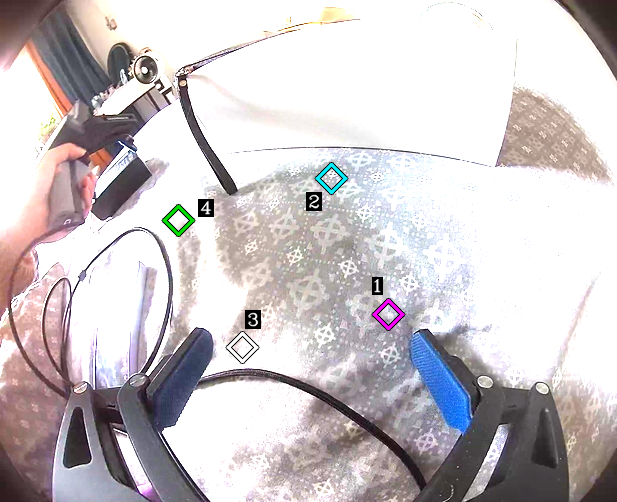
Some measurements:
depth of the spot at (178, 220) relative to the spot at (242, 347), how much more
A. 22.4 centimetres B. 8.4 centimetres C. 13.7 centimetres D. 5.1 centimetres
B
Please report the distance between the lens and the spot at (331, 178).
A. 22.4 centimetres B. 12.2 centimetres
A
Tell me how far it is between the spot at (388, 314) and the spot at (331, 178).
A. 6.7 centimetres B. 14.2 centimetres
B
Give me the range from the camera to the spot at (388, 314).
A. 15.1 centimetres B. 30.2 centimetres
A
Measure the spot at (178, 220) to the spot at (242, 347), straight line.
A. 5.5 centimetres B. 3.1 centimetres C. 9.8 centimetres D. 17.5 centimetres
D
